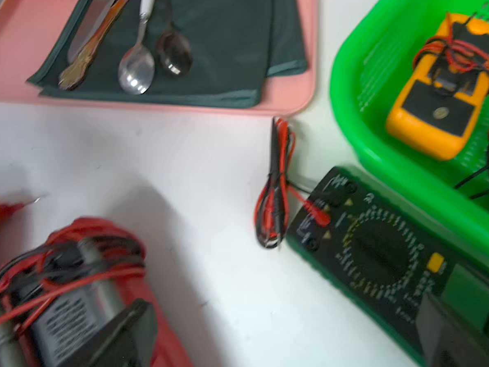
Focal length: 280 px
[request] Which half of the picture (right or left) would you mask so that the yellow multimeter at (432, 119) disappears?
[reply] right
[request] If air were blown at the yellow multimeter from the photo's middle outward, which way would the yellow multimeter be pushed, right or left?
[reply] right
